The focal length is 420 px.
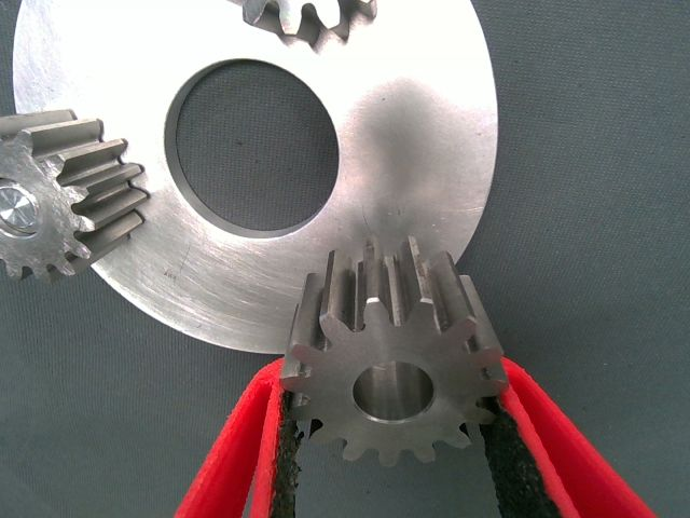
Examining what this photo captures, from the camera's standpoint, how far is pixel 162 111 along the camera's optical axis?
115mm

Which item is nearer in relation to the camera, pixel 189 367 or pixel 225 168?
pixel 225 168

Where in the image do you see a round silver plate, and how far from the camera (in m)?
(421, 120), 0.111 m

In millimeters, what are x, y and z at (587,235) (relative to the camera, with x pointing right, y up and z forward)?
(76, 10, 130)

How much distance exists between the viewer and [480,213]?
12.2 centimetres

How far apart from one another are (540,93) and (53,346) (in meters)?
0.191

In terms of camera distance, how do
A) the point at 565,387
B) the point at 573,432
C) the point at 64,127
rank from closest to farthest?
the point at 573,432, the point at 64,127, the point at 565,387

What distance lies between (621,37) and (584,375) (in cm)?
11.1

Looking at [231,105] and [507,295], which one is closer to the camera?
[231,105]

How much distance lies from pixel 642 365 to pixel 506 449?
4.31 inches

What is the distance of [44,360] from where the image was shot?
0.163 metres

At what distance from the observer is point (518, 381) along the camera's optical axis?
0.078 meters

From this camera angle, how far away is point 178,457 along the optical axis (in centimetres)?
18.3

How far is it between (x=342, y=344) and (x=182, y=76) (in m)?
0.086

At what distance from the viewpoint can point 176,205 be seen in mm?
126

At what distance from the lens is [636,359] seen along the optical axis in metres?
0.149

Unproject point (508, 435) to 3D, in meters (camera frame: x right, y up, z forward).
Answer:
(0.029, -0.030, 0.073)

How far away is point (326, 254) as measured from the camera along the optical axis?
5.14 inches
